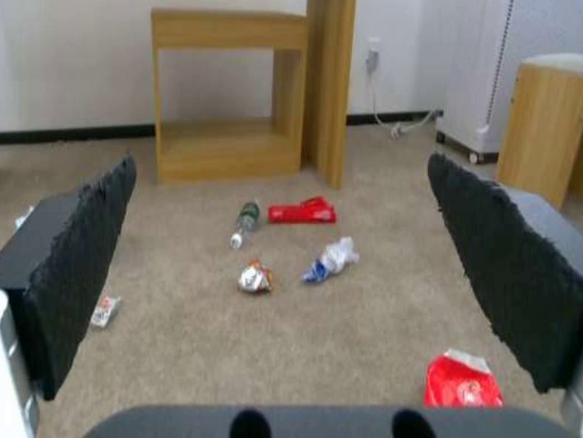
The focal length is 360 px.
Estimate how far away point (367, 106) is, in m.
2.074
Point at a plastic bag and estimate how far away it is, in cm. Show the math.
Location: (460, 379)
Opposite edges: (427, 378), (494, 378)
Apparent span = 494 − 427 = 67 px
True span ≈ 12.5 cm
Distance = focal length × true span ÷ apparent span = 360 × 12.5 ÷ 67 = 67.2 cm
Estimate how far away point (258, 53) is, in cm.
182.4
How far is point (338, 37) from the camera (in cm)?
129.8
